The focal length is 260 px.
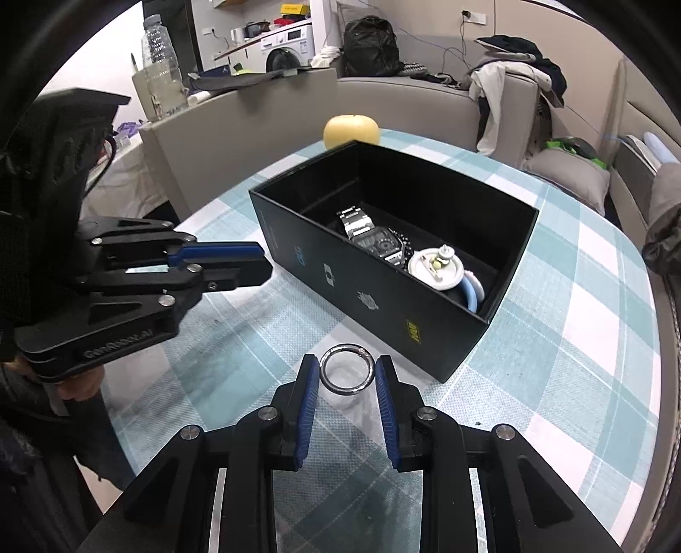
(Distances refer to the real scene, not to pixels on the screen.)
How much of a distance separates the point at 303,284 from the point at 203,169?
29.1 cm

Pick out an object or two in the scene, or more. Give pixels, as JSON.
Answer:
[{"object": "silver ring", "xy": [324, 374]}]

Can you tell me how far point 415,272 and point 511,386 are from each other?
10.8cm

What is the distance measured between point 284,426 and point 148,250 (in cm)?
12.6

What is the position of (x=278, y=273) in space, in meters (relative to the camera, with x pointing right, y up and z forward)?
(-0.058, 0.018, 0.215)

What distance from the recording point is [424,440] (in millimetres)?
68

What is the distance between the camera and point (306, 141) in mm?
427

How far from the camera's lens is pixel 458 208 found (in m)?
0.189

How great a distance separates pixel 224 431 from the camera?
0.231 feet

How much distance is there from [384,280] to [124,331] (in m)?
0.119

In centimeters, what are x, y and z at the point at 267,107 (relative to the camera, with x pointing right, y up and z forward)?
(-13.3, 30.7, 33.5)

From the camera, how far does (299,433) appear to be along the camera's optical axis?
2.84 inches

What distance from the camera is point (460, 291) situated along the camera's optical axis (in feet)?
0.612

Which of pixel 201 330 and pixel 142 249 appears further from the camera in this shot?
pixel 201 330

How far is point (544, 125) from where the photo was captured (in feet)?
3.374

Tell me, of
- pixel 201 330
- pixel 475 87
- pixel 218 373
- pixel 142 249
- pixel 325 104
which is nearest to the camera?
pixel 142 249

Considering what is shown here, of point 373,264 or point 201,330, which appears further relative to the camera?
point 201,330

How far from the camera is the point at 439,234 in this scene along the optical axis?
0.221 metres
